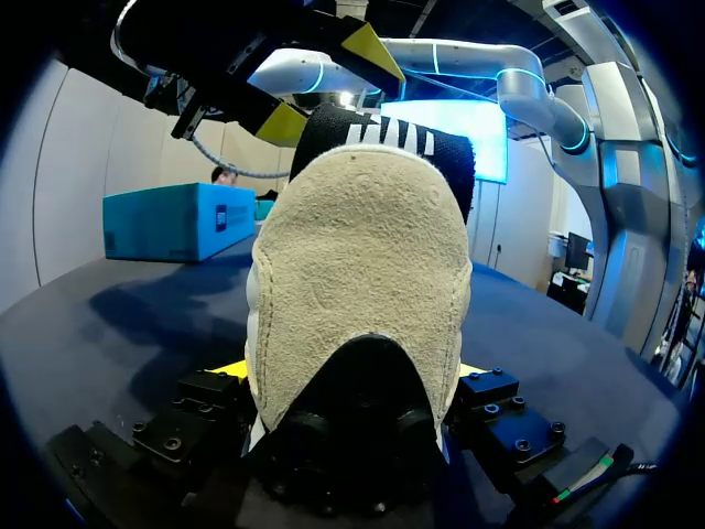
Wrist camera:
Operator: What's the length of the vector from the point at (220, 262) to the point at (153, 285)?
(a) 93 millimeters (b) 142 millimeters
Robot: (b) 142 millimeters
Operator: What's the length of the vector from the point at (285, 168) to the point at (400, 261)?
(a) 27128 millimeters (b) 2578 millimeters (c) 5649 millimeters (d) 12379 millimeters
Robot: (b) 2578 millimeters
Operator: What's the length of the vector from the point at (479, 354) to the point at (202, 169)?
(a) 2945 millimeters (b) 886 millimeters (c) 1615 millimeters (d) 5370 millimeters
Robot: (a) 2945 millimeters
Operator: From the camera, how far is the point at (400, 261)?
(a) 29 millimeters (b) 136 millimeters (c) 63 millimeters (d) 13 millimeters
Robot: (c) 63 millimeters
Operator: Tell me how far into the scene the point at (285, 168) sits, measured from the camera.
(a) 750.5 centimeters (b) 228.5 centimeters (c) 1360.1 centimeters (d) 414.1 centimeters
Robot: (b) 228.5 centimeters
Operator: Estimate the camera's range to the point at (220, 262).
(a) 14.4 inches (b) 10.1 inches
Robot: (a) 14.4 inches
